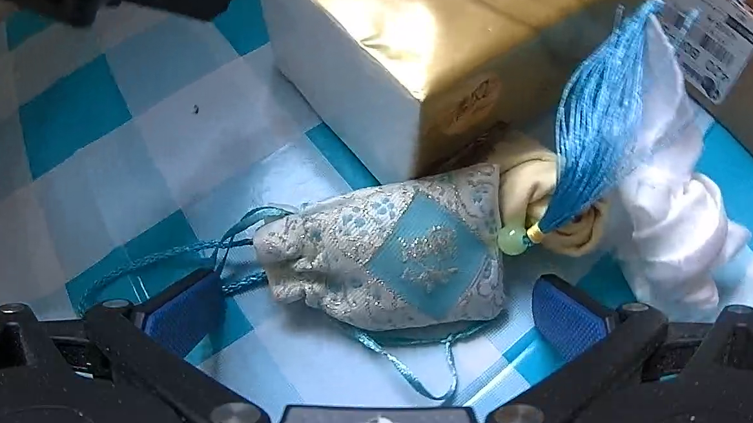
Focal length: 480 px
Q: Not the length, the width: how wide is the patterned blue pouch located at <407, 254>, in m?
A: 0.043 metres
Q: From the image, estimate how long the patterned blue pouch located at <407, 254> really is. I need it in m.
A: 0.070 metres
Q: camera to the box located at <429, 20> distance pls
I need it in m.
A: 0.138 metres
